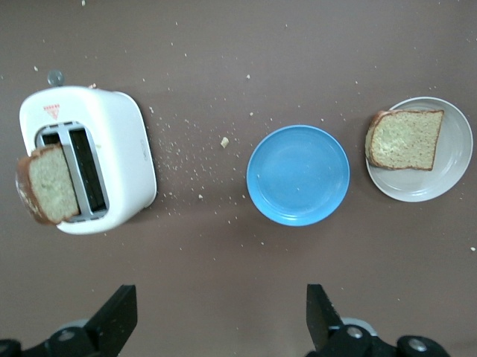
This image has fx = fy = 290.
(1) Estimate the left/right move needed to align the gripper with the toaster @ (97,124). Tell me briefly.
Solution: 0.196 meters to the left.
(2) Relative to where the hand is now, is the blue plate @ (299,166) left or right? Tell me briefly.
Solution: right
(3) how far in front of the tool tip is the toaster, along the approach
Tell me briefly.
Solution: 0.257 meters forward.
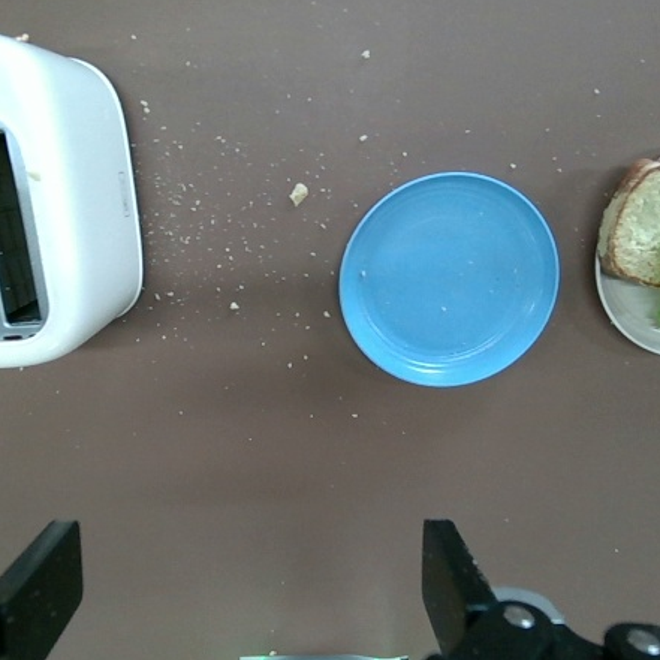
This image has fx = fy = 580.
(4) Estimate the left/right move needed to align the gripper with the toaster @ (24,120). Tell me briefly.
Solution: 0.157 meters to the left.
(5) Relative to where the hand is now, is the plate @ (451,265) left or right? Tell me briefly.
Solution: right
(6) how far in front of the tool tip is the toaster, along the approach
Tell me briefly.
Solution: 0.212 meters forward.
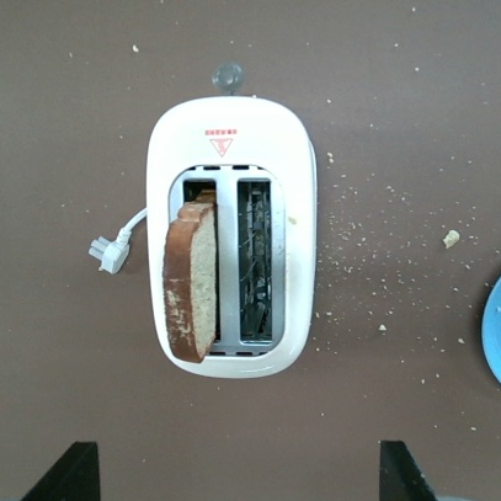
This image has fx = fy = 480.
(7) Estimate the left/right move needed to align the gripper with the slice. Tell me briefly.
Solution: 0.041 meters to the left.
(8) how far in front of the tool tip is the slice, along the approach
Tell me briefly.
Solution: 0.147 meters forward.
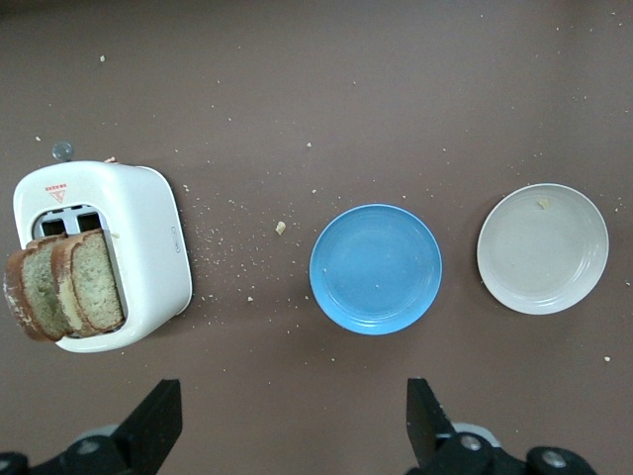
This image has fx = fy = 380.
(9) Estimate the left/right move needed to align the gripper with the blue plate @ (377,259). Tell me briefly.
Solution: 0.097 meters to the right.
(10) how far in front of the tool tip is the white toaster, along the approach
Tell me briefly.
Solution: 0.267 meters forward.
